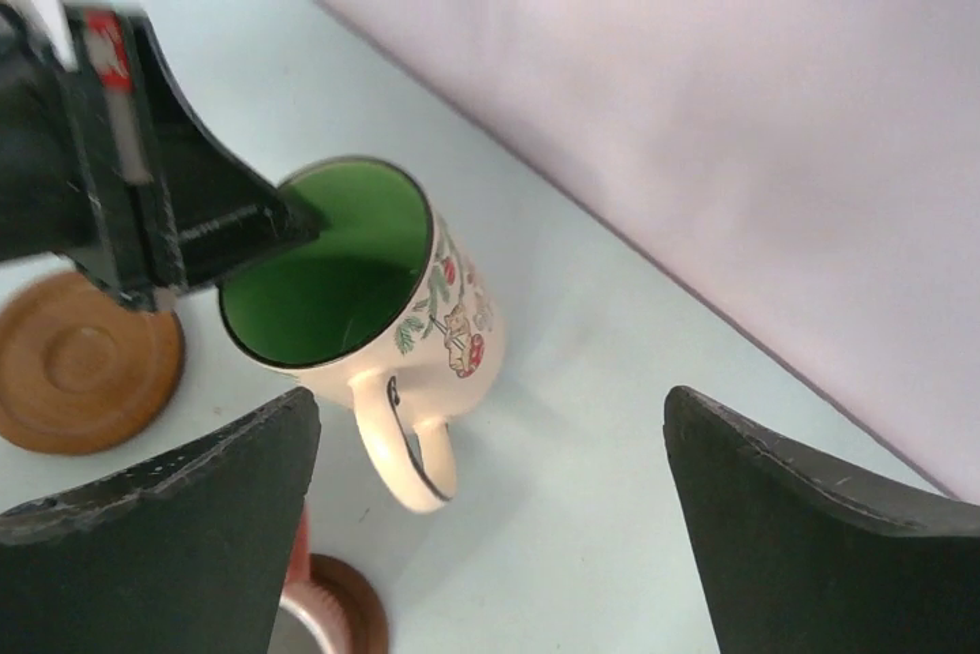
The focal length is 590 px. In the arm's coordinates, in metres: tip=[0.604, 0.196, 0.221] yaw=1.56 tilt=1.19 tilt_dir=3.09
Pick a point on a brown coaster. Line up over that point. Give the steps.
Brown coaster: pixel (79, 357)
Going straight down, the gripper lands at: (457, 463)
Offset right in the picture ≈ -0.218 m
Offset up in the picture ≈ 0.058 m
Picture right, in the arm's axes = (cos(yaw), sin(yaw)) = (cos(1.56), sin(1.56)) = (0.011, 1.000)
Picture up, in the arm's axes = (-sin(yaw), cos(yaw)) = (-1.000, 0.011)
Move = offset right * picture right + offset up * picture up = -0.218 * (0.011, 1.000) + 0.058 * (-1.000, 0.011) = (-0.060, -0.217) m
Target = tip + move = (0.604, 0.196) + (-0.060, -0.217) = (0.544, -0.021) m
Distance to move = sqrt((-0.060)^2 + (-0.217)^2) = 0.225 m
Lined up before the move (within 0.02 m)? 0.225 >= 0.02, so no
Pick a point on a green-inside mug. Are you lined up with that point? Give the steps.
Green-inside mug: pixel (360, 312)
Going straight down, the gripper lands at: (457, 463)
Offset right in the picture ≈ -0.056 m
Offset up in the picture ≈ 0.076 m
Picture right, in the arm's axes = (cos(yaw), sin(yaw)) = (cos(1.56), sin(1.56)) = (0.011, 1.000)
Picture up, in the arm's axes = (-sin(yaw), cos(yaw)) = (-1.000, 0.011)
Move = offset right * picture right + offset up * picture up = -0.056 * (0.011, 1.000) + 0.076 * (-1.000, 0.011) = (-0.077, -0.055) m
Target = tip + move = (0.604, 0.196) + (-0.077, -0.055) = (0.527, 0.141) m
Distance to move = sqrt((-0.077)^2 + (-0.055)^2) = 0.095 m
Lined up (within 0.02 m)? 0.095 >= 0.02, so no
